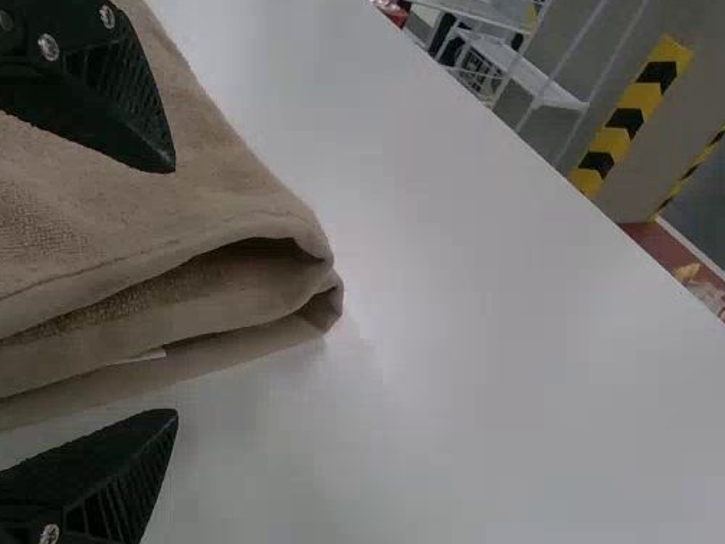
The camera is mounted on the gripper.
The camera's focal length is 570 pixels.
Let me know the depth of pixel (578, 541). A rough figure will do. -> The camera is 9 inches from pixel (578, 541).
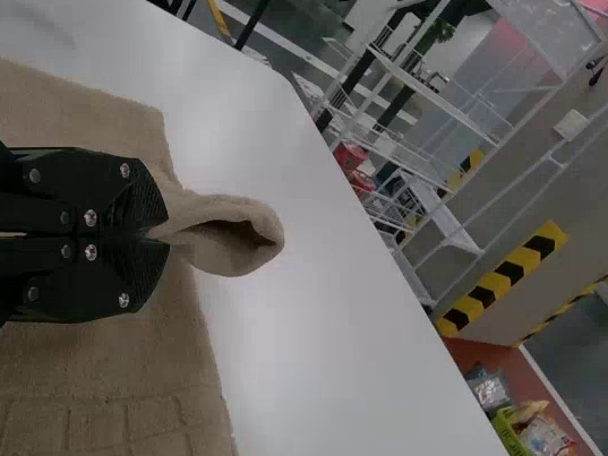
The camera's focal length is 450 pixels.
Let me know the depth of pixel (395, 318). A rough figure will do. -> The camera is 21 inches from pixel (395, 318).
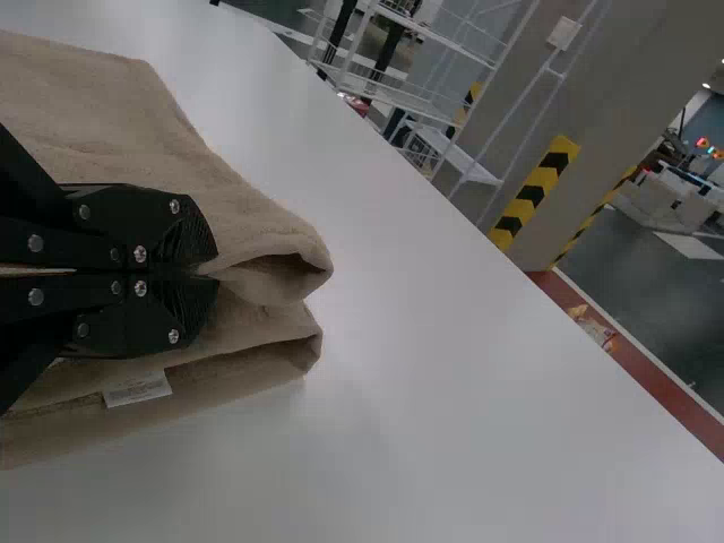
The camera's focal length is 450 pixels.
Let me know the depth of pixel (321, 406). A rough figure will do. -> The camera is 10 inches from pixel (321, 406).
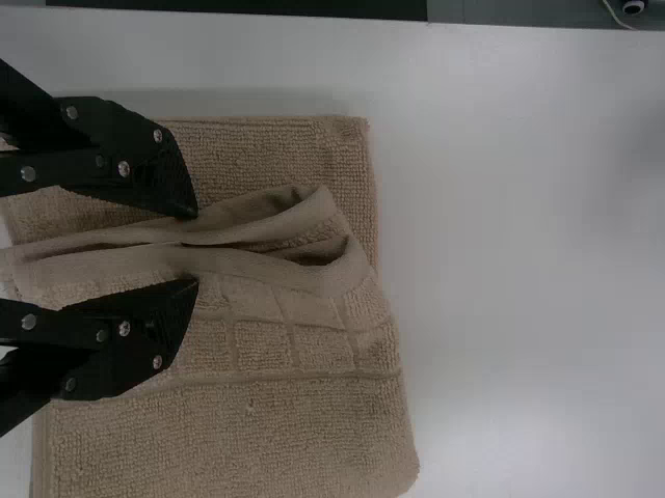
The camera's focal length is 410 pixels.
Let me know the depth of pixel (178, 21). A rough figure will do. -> The camera is 8 inches from pixel (178, 21).
